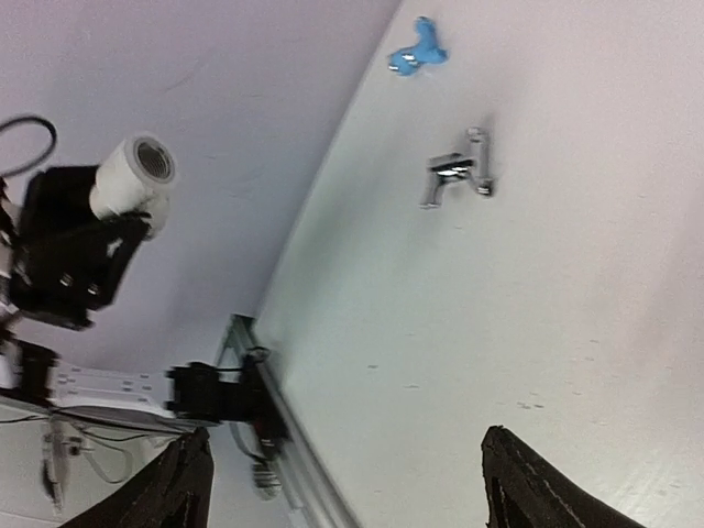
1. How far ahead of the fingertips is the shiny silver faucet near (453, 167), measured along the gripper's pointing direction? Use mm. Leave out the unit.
315
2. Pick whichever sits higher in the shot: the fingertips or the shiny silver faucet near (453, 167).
the shiny silver faucet near (453, 167)
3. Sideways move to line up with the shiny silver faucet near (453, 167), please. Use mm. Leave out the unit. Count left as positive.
-111
